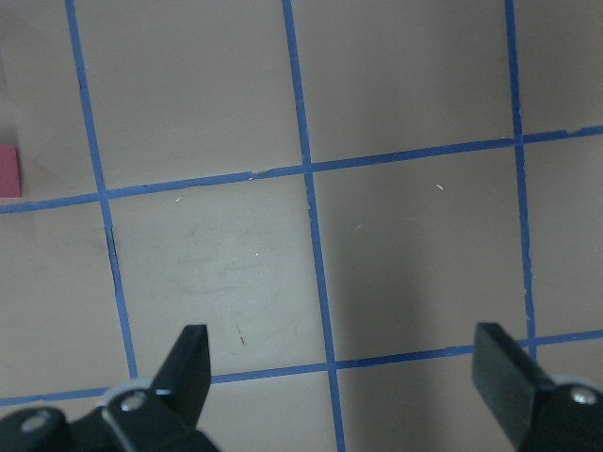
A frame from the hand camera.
How far is the pinkish-red block at (x=7, y=172) from me, looking through this camera? (in cm) Just the number.

49.6

camera to the point at (x=349, y=323) distance pls
(in cm) Just the number.

52.1

Could you estimate how far the point at (x=490, y=77) is from the camera? (in cm) Just the number.

48.4

What's the distance to the point at (x=170, y=230) from the camera position? (in cm) Just the number.

51.1

Find the distance between the point at (x=92, y=197) and the camera. (in cm) Just the number.

50.8

Distance of the point at (x=300, y=429) from the lens? (in cm) Just the number.

53.8

need distance the point at (x=460, y=121) to the pinkish-red block at (x=7, y=172)
(in cm) Just the number.

51.2

How far away does the point at (x=59, y=118) sit from the point where this was shot? (in cm) Just the number.

49.7

